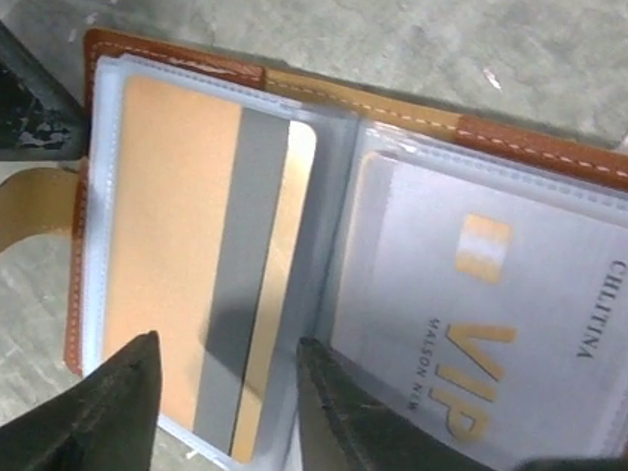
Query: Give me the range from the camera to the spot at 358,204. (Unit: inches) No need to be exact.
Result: 5 in
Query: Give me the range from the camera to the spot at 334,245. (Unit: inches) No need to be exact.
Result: 5 in
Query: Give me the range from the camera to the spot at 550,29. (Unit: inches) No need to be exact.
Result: 5 in
